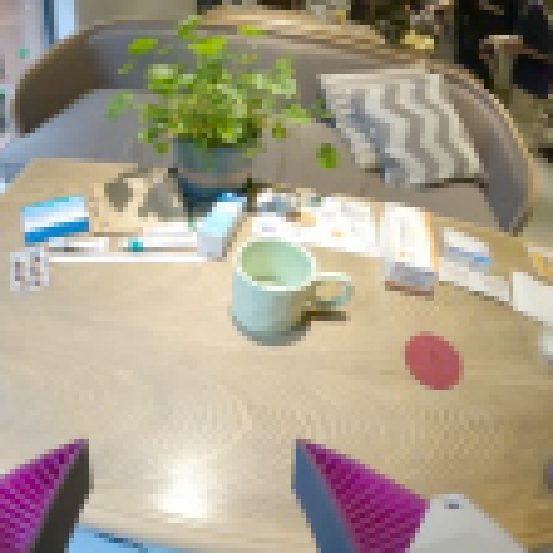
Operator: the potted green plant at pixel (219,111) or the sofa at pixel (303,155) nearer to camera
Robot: The potted green plant.
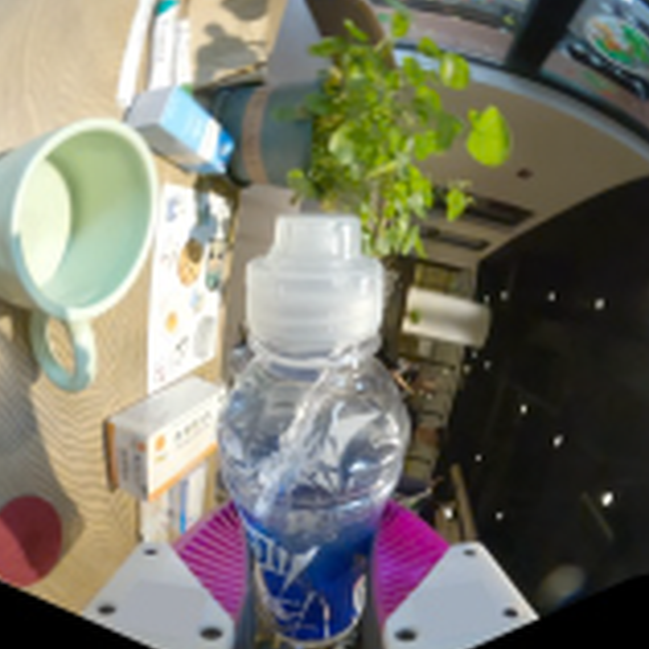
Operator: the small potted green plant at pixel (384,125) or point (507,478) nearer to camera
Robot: The small potted green plant at pixel (384,125).
